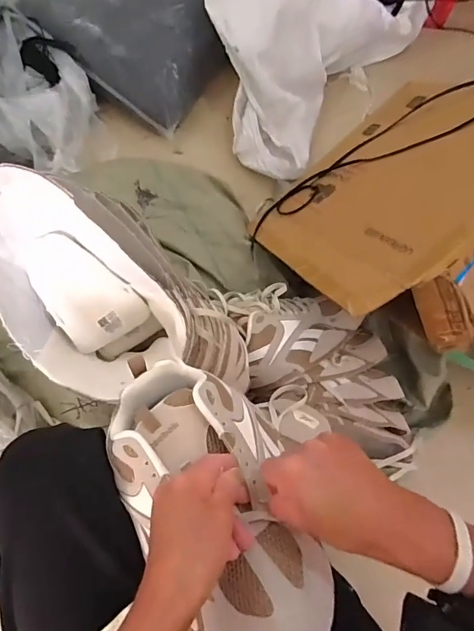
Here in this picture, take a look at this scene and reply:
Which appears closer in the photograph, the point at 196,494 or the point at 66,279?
the point at 196,494

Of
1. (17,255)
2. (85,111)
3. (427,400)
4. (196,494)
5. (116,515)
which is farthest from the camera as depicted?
(85,111)

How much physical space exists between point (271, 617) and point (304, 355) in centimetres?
35.6

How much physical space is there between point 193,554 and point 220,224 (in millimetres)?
560

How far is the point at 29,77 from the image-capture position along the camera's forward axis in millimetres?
893

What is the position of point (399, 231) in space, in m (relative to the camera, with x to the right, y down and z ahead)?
(0.206, -0.106, 0.572)

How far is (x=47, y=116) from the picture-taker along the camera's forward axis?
86.7 cm

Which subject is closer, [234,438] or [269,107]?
[234,438]

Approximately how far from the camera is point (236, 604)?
0.970ft

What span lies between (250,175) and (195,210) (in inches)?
12.54

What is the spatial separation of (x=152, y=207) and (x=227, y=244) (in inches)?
5.27

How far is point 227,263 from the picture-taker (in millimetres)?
705

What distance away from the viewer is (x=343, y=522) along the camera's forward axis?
0.27m

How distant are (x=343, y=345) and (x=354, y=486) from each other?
376 millimetres

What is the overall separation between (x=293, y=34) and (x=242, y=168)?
287 millimetres

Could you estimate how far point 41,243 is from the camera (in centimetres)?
42.0

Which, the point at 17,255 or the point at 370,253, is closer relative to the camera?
the point at 17,255

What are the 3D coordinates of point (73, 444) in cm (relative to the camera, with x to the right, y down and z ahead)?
(-13.8, 10.9, 34.8)

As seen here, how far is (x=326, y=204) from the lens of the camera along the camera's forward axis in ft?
2.27

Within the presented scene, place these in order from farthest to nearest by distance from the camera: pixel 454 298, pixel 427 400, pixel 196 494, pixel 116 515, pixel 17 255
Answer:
pixel 427 400, pixel 454 298, pixel 17 255, pixel 116 515, pixel 196 494

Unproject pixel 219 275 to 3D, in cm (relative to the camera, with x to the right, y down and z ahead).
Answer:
(-2.9, -6.3, 69.6)

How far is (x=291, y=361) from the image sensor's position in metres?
0.60

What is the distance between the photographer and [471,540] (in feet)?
0.88
